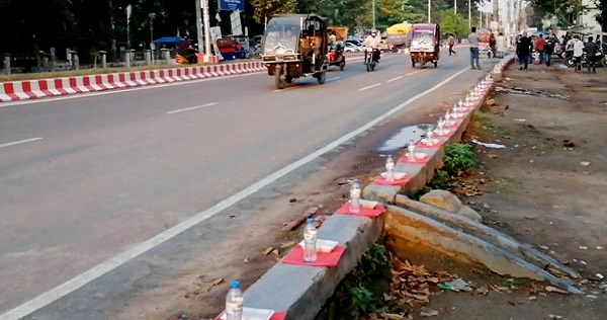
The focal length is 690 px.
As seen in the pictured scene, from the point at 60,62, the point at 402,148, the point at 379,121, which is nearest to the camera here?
the point at 402,148

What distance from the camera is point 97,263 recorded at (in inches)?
195

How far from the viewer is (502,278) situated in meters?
4.98

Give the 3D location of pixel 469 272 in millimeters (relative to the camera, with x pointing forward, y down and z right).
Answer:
(5070, 827, 1221)

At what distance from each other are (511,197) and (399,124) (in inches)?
228

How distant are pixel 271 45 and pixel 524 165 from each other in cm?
1403

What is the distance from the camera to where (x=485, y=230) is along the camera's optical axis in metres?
5.55

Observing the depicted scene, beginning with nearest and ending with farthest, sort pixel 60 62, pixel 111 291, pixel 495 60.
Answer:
pixel 111 291, pixel 60 62, pixel 495 60

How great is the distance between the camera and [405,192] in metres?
6.12

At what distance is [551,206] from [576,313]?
2.93m

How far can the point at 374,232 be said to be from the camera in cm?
510

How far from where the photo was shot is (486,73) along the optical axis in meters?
29.3

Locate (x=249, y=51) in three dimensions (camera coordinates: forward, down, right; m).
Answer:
(53.25, -8.38, -4.17)

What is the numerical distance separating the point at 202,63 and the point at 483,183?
94.2 ft

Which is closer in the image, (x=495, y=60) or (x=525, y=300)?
(x=525, y=300)

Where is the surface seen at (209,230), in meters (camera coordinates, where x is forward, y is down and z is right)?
(5.85, 0.59, -0.79)

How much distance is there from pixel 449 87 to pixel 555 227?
15914 millimetres

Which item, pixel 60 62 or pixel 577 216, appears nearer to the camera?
pixel 577 216

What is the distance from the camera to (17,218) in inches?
240

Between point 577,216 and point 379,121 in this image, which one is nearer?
point 577,216

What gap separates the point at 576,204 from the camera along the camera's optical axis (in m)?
7.27

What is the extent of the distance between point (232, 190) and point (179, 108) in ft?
27.0

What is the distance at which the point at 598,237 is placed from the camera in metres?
6.12
